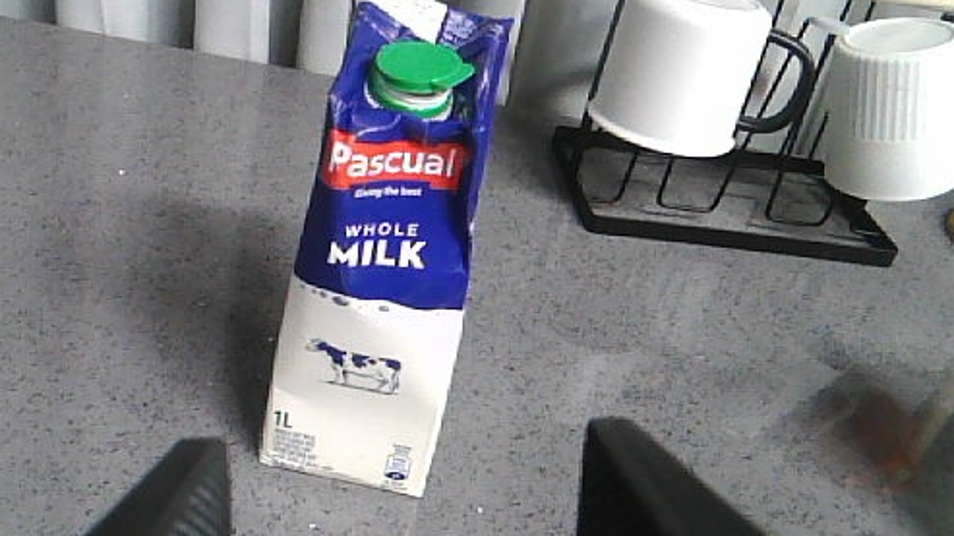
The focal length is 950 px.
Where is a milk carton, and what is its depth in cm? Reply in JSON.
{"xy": [382, 268], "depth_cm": 35.2}
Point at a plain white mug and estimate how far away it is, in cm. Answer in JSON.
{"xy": [893, 136], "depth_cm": 60.8}
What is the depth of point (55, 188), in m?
0.568
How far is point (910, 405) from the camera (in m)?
0.552
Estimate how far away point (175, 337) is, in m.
0.479
